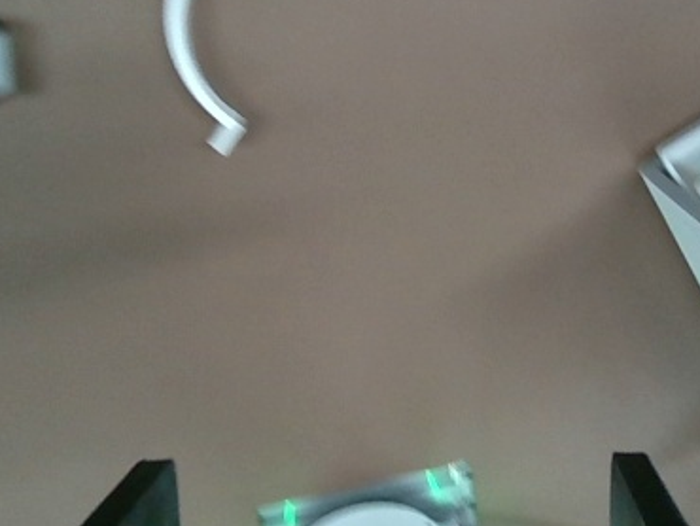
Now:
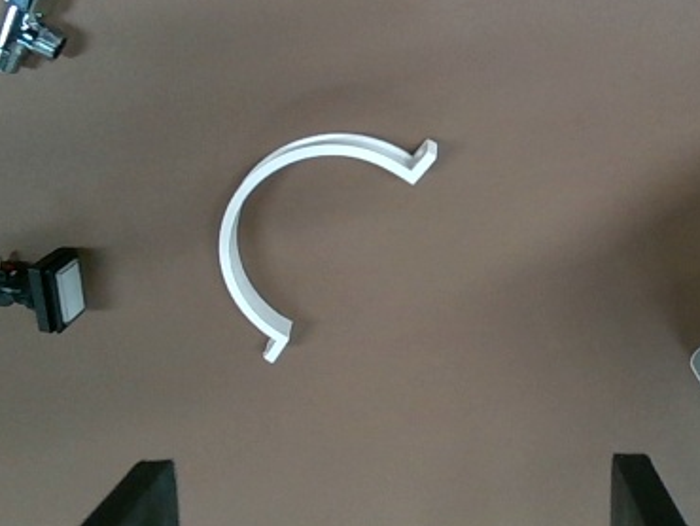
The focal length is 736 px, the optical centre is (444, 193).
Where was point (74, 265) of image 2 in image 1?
[4, 29]
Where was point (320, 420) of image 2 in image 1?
[269, 230]
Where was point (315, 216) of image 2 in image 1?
out of view
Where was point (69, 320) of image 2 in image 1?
out of view
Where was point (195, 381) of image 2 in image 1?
[135, 179]
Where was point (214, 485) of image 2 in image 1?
[151, 303]
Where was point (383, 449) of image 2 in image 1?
[333, 264]
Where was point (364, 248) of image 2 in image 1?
[323, 32]
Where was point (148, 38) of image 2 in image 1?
out of view
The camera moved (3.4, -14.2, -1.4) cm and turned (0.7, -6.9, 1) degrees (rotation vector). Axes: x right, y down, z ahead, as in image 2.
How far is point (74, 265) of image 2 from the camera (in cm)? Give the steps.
In image 1: (4, 29)
Lens distortion: small
With the camera's turn undone = (4, 29) rotated by (-0.7, 6.9, -1) degrees = (115, 55)
Shift in y = 55 - 265 = -210 px
Pixels from centre = 55 - 193 = -138 px
Depth = (focal length × move down - pixels from centre × move ahead) / shift = (736 × (-14.2) - (-138) × (-1.4)) / (-210) = (-10451.2 - 193.2) / (-210) = -10644.4 / (-210) = 50.7 cm
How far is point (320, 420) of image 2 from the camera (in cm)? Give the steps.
In image 1: (269, 230)
Lens distortion: small
With the camera's turn undone = (269, 230) rotated by (-0.7, 6.9, -1) degrees = (361, 240)
Shift in y = 240 - 420 = -180 px
Pixels from centre = 240 - 193 = 47 px
Depth = (focal length × move down - pixels from centre × move ahead) / shift = (736 × (-14.2) - 47 × (-1.4)) / (-180) = (-10451.2 - (-65.8)) / (-180) = -10385.4 / (-180) = 57.7 cm
